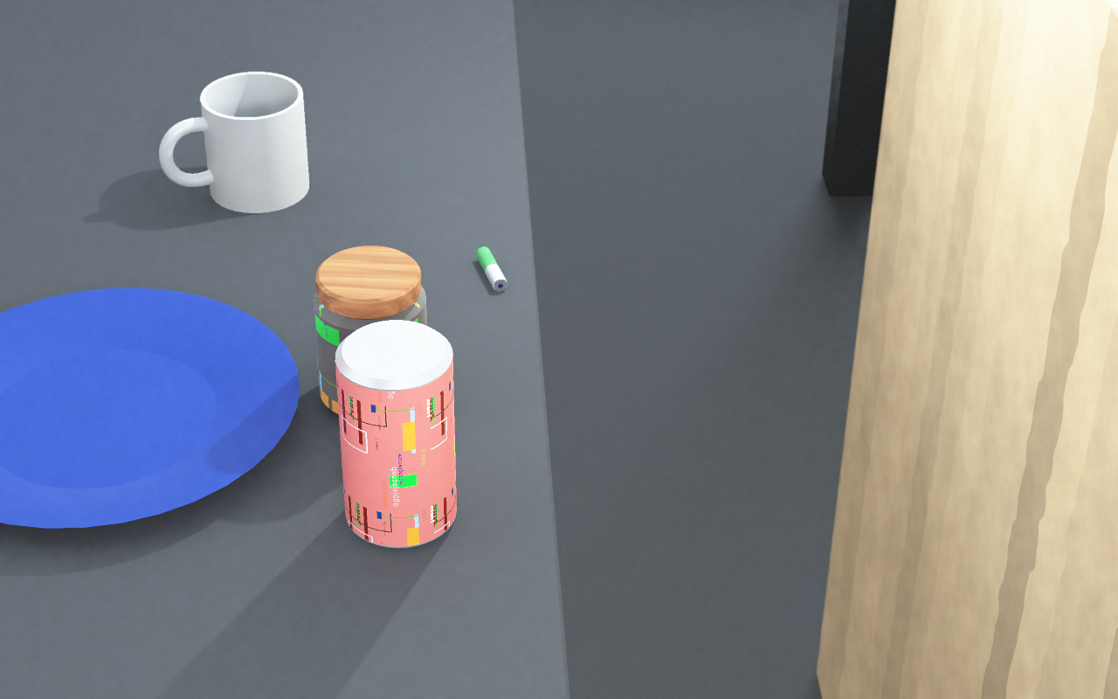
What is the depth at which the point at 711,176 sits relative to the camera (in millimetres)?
3262

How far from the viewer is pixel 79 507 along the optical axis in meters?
1.162

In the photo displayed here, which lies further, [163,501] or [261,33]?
[261,33]

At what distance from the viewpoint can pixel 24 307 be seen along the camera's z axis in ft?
4.337

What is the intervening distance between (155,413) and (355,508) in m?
0.181

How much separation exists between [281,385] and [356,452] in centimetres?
15.7

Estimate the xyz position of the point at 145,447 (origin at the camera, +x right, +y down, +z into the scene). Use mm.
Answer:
(-256, 61, 1222)

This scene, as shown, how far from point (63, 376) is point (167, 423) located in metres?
0.090

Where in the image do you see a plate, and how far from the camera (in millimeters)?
[133,404], 1258 millimeters

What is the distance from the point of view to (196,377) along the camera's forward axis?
4.210 ft

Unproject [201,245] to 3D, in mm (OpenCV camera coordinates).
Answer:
(-258, -75, 1422)

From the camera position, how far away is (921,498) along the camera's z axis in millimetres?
1769

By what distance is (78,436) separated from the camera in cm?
123.0

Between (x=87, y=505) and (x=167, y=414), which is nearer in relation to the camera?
(x=87, y=505)

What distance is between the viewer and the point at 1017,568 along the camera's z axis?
147.0cm

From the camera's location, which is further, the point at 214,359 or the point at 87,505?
the point at 214,359

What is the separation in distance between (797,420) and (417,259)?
1388mm

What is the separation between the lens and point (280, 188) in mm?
1454

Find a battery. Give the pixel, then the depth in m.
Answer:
[491,269], 1.381 m
